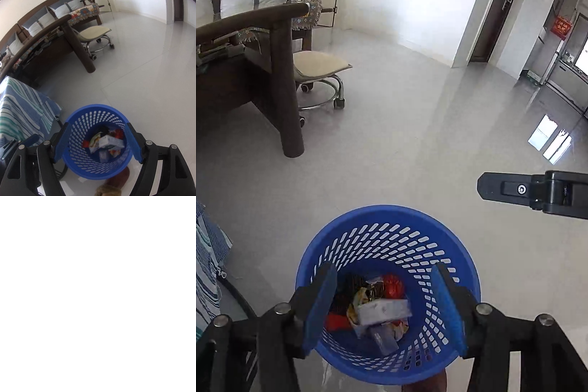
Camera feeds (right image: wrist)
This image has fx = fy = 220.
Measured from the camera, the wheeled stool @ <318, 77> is 24.9 inches away.
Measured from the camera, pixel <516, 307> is 20.8 inches away.
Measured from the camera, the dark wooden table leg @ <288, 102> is 20.7 inches away.
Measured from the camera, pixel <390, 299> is 16.1 inches away.
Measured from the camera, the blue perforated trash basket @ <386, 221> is 13.6 inches away.
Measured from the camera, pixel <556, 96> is 117.6 inches away.
